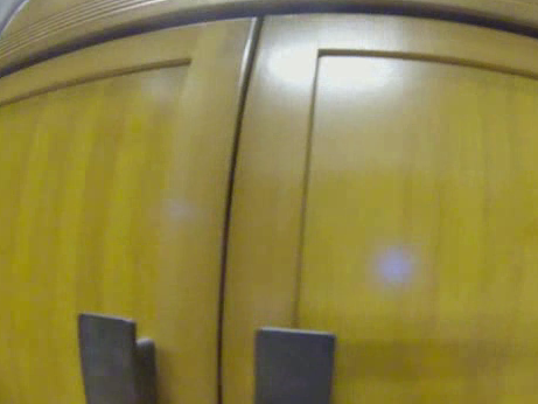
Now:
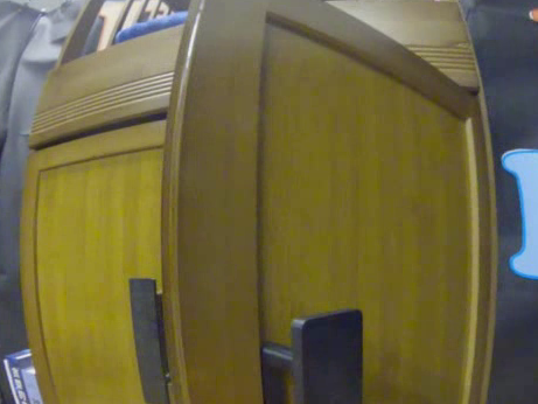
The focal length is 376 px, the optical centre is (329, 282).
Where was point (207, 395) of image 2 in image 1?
moved
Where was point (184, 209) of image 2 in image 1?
moved
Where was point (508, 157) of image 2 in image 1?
out of view
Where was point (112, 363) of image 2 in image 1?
out of view
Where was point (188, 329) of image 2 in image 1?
moved
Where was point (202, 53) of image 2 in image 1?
moved
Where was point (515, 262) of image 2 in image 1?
out of view
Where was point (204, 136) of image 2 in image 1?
moved
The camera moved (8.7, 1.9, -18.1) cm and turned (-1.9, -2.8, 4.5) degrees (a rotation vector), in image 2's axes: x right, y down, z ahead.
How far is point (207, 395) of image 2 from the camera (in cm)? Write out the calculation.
Match in image 1: it moved, so can't triangulate
Estimated depth ~ 14.8 cm
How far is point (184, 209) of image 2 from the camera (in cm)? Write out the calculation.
Match in image 1: it moved, so can't triangulate
Estimated depth ~ 14.3 cm
